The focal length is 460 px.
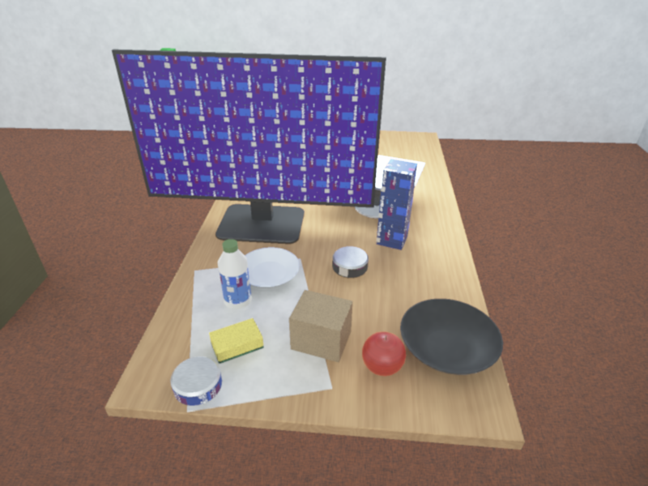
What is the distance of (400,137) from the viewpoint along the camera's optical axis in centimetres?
172.5

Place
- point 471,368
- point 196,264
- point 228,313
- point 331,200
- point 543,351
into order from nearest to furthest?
point 471,368 → point 228,313 → point 196,264 → point 331,200 → point 543,351

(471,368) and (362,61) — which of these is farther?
(362,61)

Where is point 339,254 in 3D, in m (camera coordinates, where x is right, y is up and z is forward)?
(0.037, -0.028, 1.085)

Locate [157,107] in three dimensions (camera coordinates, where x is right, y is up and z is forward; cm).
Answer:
(-38.8, 31.6, 107.2)

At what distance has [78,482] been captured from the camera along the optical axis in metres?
1.605

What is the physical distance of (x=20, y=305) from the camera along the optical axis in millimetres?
2293

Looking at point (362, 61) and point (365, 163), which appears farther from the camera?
point (365, 163)

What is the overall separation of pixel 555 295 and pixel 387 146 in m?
1.370

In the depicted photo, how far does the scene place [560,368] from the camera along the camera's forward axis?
2.013 m

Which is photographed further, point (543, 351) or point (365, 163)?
point (543, 351)

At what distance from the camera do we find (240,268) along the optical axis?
927 millimetres

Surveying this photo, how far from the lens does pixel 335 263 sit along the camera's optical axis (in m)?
1.063

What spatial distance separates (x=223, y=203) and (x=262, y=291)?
1.333 ft

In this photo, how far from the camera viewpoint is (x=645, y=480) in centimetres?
162.2

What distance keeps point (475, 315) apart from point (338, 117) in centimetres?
52.6

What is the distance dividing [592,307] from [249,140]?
6.706 ft

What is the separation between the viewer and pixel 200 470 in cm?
164.2

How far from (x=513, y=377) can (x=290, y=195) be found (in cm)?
139.1

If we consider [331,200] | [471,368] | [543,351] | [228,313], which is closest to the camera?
[471,368]

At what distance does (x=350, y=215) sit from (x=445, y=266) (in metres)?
0.312

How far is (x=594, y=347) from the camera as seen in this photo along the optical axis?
2111 mm

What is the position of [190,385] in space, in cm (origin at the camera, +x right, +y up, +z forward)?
(-22.7, -24.2, 78.5)
